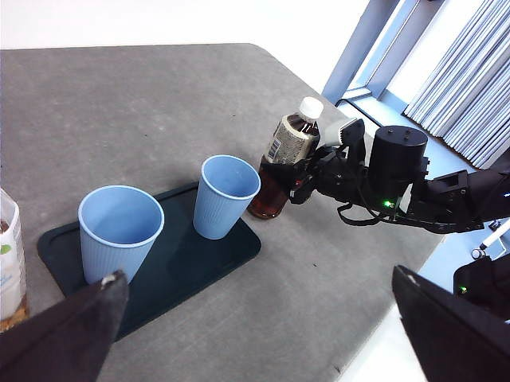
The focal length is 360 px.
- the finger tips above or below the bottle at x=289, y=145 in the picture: below
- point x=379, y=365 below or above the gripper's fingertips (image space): below
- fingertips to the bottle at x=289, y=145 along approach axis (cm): 41.2
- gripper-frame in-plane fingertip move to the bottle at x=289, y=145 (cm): right 4.1, down 5.0
